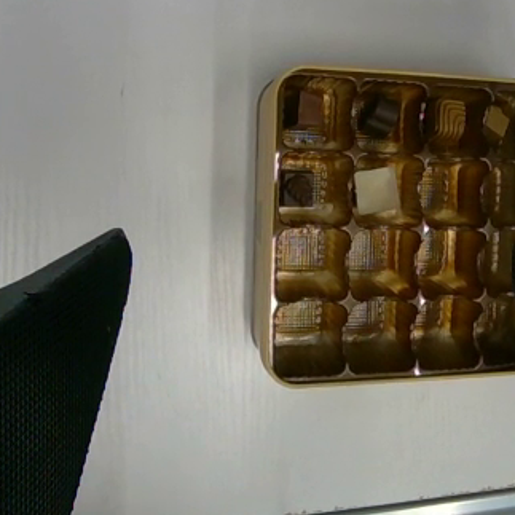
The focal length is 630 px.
Q: To slip past the cream square without contact, should the gripper travel along the left or right part of the frame?
A: left
Q: If you faced the camera, which of your ears, right or left, would be farther from the gold grid box at <408, 224>?
A: right
